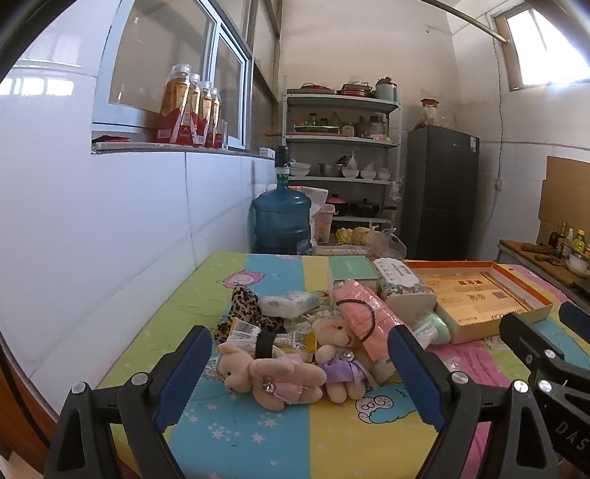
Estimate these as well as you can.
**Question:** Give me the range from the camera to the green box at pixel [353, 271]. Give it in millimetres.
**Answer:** Approximately 344 mm

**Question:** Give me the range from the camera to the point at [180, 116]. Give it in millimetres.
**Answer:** Approximately 402 mm

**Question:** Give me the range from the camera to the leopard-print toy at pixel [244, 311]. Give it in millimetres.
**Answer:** Approximately 303 mm

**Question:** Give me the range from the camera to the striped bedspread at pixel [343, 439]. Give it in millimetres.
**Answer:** Approximately 157 mm

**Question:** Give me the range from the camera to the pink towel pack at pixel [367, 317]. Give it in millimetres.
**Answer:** Approximately 242 mm

